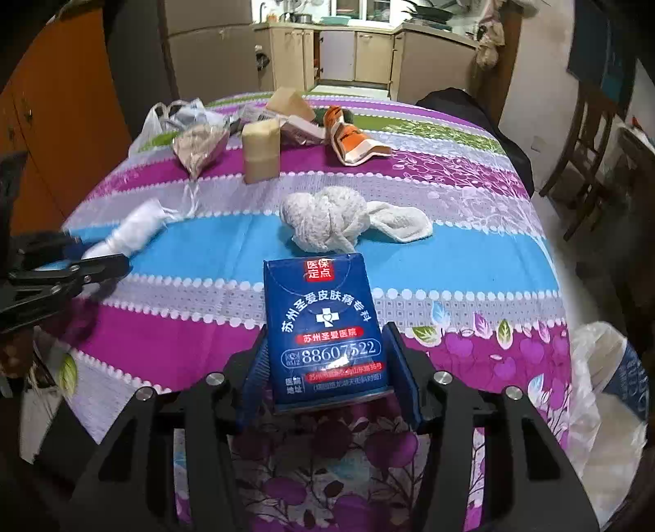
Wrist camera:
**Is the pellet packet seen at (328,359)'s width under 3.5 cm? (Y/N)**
N

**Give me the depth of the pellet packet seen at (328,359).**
9.6 cm

